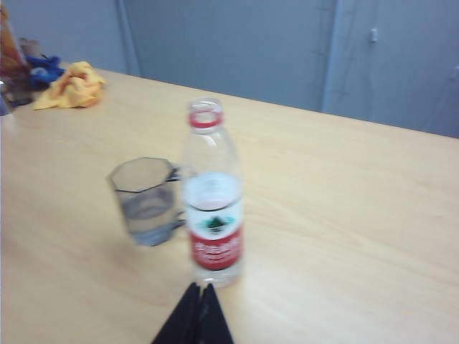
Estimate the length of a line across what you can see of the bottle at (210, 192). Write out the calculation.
Actual size ≈ 5.9 cm
Edge pixels: (182, 193), (241, 191)
Size in pixels = √((241 − 182)² + (193 − 191)²) = 59 px
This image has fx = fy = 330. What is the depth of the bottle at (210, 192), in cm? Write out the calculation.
Depth = focal length × actual size ÷ size in pixels = 330 × 5.9 ÷ 59 = 33.0 cm
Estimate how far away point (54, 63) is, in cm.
102.8
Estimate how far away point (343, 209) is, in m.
0.498
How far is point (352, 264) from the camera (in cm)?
41.4
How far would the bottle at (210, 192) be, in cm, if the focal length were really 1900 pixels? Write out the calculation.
Depth = focal length × actual size ÷ size in pixels = 1900 × 5.9 ÷ 59 = 190.0 cm
